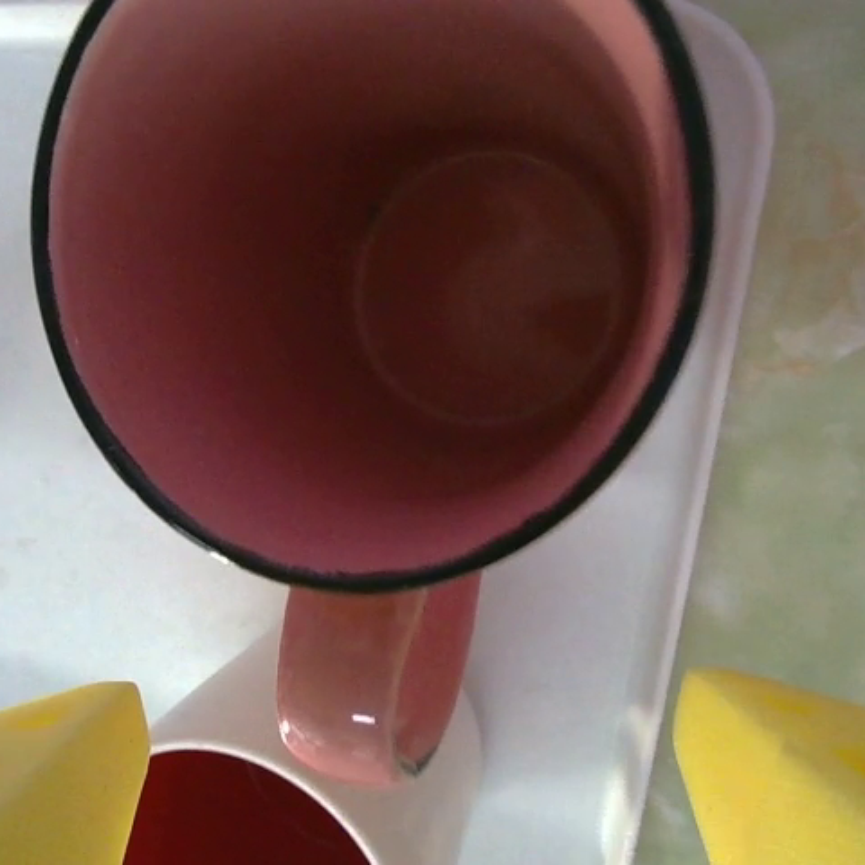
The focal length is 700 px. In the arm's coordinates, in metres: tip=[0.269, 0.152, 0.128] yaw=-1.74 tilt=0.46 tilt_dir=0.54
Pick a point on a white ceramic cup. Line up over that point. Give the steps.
White ceramic cup: at (226, 801)
Spot straight below the gripper: (530, 522)
Error right in the picture ≈ -0.085 m
Error up in the picture ≈ -0.079 m
Picture right, in the arm's axes = (cos(yaw), sin(yaw)) = (cos(-1.74), sin(-1.74)) = (-0.168, -0.986)
Picture up, in the arm's axes = (-sin(yaw), cos(yaw)) = (0.986, -0.168)
Move = error right × picture right + error up × picture up = -0.085 × (-0.168, -0.986) + (-0.079) × (0.986, -0.168) = (-0.064, 0.097) m
New position = tip + move = (0.269, 0.152) + (-0.064, 0.097) = (0.205, 0.249) m
Distance to move = √((-0.064)² + 0.097²) = 0.116 m
Already lined up (within 0.02 m)? 0.116 ≥ 0.02, so no
